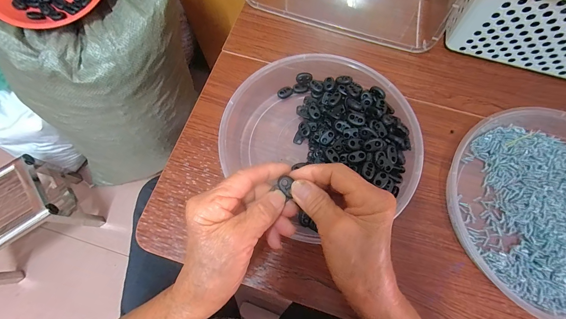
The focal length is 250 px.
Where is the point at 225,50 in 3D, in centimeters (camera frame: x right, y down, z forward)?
(-8.6, -16.2, 37.7)

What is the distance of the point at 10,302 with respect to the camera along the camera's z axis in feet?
2.404

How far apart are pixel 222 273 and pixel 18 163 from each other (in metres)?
0.788

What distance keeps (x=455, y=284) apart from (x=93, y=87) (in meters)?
0.603

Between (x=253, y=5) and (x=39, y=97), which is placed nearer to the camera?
(x=253, y=5)

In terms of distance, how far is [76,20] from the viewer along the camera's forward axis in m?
0.412

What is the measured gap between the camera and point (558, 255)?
0.275 meters

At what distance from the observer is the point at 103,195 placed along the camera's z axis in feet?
2.731

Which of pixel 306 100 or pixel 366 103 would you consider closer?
pixel 366 103

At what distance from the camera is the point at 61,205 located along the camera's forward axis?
29.73 inches

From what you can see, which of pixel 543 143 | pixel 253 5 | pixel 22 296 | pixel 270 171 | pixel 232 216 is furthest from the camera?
pixel 22 296

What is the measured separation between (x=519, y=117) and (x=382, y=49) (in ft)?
0.649

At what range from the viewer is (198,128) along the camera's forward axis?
13.16 inches

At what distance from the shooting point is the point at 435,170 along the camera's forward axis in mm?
321

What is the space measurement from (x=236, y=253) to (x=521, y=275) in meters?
0.311

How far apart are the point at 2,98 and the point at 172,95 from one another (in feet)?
1.561

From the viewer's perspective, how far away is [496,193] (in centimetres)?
30.7

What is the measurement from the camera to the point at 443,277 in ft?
0.919

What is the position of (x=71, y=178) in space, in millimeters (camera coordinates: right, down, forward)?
(-682, 60, 817)

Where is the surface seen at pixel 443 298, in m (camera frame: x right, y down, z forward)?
(0.173, 0.150, 0.274)

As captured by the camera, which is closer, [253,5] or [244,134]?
[244,134]

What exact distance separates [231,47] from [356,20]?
0.233m

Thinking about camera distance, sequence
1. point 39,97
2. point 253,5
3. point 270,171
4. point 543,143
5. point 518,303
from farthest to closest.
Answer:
point 39,97
point 253,5
point 543,143
point 518,303
point 270,171
